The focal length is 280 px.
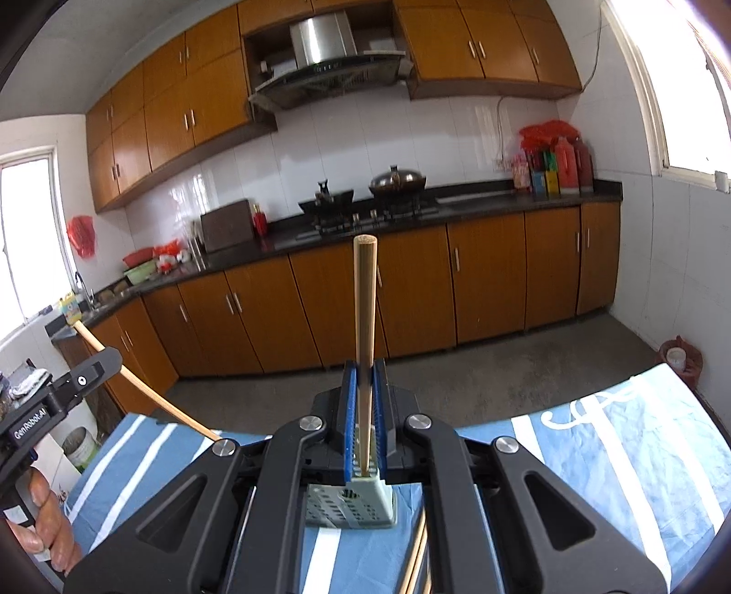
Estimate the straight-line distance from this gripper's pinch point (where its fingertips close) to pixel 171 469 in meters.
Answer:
0.505

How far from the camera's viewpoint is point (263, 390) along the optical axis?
158.9 centimetres

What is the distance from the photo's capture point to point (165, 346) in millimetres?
1639

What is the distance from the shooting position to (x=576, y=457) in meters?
0.259

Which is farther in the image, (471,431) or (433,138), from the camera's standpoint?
(433,138)

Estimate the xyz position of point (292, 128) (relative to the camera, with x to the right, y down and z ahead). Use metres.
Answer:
(-0.492, -1.134, 1.618)

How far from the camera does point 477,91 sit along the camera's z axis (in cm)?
134.4

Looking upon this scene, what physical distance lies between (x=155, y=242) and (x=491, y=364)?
107.69 inches

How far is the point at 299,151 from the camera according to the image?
1679 mm

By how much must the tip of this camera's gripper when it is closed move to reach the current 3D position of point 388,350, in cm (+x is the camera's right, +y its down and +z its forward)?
(12.9, 26.0, 142.2)

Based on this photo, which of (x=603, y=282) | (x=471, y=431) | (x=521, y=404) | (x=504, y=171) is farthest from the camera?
(x=504, y=171)

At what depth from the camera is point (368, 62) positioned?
107.4 cm

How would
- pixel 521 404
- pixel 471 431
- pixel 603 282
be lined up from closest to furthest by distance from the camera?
pixel 471 431 → pixel 521 404 → pixel 603 282

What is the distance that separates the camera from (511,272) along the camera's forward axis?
133.2cm

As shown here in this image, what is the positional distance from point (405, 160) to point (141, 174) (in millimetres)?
1850

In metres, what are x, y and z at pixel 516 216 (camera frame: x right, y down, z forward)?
(0.753, -0.397, 1.218)

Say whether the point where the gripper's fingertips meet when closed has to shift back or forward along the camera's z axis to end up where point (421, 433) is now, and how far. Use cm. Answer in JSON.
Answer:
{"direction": "back", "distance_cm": 6.0}

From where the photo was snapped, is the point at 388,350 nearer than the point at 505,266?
No

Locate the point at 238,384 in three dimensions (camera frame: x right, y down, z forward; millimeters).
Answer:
(-836, 583, 1673)

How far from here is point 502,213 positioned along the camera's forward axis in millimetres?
1218

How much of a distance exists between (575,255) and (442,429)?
168.6 cm

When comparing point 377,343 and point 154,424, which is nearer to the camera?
point 154,424

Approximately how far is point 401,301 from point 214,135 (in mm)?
1454

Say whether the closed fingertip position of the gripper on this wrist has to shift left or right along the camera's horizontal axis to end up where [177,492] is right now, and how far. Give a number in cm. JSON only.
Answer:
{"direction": "left", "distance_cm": 4.5}

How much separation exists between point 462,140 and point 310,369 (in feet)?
5.890

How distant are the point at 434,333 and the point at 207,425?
141.5cm

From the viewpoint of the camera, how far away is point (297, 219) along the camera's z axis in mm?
1851
